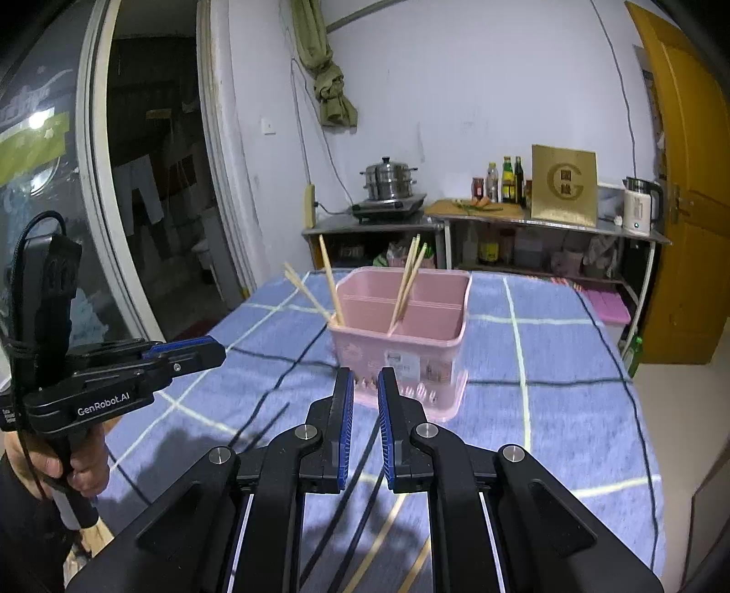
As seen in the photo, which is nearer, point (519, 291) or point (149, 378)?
point (149, 378)

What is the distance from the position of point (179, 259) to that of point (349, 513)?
3.79 m

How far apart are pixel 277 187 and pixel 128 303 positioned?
0.87 m

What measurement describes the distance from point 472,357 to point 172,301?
3.40 metres

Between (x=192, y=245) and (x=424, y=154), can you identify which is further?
(x=192, y=245)

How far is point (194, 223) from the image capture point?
9.053ft

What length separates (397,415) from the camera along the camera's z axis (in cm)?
8.7

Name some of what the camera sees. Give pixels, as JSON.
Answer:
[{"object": "kettle", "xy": [640, 211]}]

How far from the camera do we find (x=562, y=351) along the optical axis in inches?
13.25

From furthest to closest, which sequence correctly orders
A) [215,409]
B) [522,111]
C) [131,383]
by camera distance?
[522,111], [215,409], [131,383]

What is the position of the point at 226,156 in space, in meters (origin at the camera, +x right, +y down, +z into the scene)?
(-0.624, -0.682, 1.038)

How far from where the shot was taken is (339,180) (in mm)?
1655

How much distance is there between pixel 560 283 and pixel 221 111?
1433 millimetres

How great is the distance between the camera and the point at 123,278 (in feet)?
2.45

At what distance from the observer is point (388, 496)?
0.726 feet

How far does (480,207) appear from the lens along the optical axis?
3.556ft

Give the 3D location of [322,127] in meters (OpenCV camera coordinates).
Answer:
(-0.252, -1.099, 1.462)

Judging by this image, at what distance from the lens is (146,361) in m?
0.13
